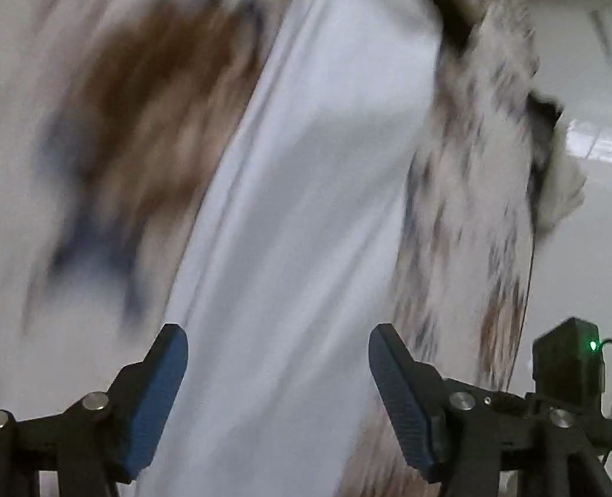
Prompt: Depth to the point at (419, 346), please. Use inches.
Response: around 14.6in

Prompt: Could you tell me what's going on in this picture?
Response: A blurry view past two dark gripper fingers shows a long piece of white fabric lying on a pale surface with brown and dark bluish patches, with a small green light glowing on a black device at the right.

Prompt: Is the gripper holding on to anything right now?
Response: No, there is nothing held between its two fingers.

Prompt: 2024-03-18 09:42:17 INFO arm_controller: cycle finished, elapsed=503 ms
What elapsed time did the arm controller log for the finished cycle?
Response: 503 ms

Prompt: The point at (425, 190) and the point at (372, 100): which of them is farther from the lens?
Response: the point at (425, 190)

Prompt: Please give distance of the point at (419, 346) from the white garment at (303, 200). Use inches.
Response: around 9.0in

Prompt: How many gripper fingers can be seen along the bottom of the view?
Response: Two gripper fingers can be seen.

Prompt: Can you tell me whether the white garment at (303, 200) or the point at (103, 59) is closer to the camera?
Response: the point at (103, 59)

